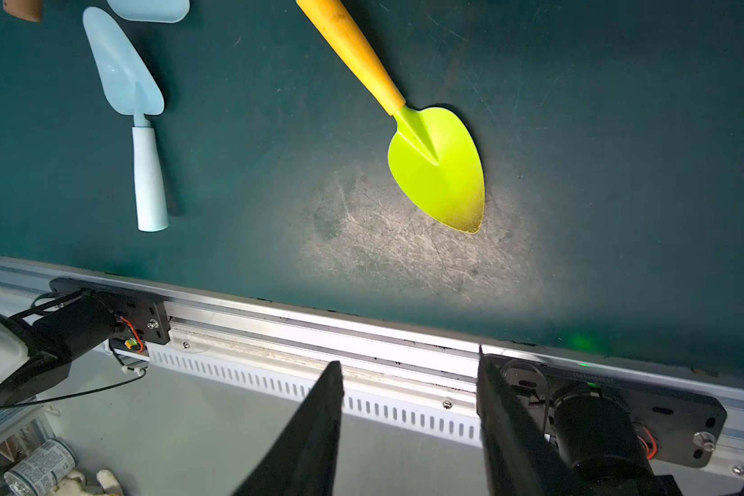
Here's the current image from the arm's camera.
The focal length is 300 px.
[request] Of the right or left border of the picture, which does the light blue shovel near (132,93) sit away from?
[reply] right
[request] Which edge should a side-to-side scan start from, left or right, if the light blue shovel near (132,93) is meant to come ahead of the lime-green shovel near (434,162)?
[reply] left
